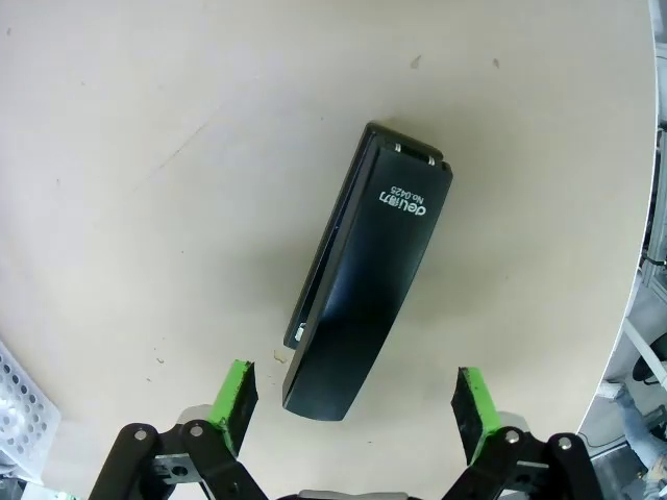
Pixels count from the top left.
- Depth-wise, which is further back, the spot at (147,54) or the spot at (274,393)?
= spot at (274,393)
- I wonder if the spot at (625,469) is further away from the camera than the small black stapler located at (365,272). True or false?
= true
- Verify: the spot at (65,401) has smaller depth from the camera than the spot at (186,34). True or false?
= false
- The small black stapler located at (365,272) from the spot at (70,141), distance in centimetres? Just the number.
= 15.1
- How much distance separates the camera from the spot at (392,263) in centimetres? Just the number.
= 12.9
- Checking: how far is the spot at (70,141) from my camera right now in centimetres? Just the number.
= 14.4
